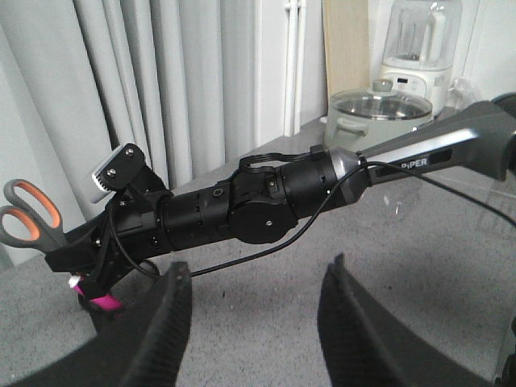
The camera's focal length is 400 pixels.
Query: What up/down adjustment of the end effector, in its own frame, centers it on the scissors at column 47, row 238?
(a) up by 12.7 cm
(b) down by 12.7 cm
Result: (b) down by 12.7 cm
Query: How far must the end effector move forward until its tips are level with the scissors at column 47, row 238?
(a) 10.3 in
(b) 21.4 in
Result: (a) 10.3 in
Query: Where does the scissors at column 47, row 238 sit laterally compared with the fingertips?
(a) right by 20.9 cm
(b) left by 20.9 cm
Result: (b) left by 20.9 cm
